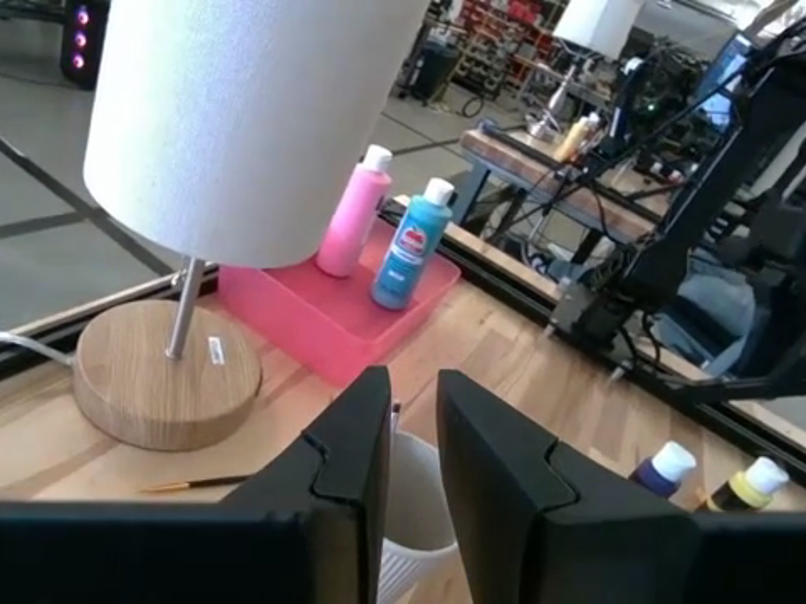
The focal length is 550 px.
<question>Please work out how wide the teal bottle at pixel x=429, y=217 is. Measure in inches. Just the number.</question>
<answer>1.9</answer>
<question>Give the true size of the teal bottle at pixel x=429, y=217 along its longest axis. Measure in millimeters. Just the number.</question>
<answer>165</answer>
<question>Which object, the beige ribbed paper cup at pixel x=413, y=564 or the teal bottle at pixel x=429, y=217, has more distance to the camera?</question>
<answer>teal bottle</answer>
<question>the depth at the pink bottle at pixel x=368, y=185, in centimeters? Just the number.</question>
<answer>62.8</answer>
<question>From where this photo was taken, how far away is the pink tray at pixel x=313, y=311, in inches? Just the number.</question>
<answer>19.6</answer>
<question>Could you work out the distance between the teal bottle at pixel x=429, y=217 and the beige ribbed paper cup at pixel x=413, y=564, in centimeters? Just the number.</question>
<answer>40.9</answer>
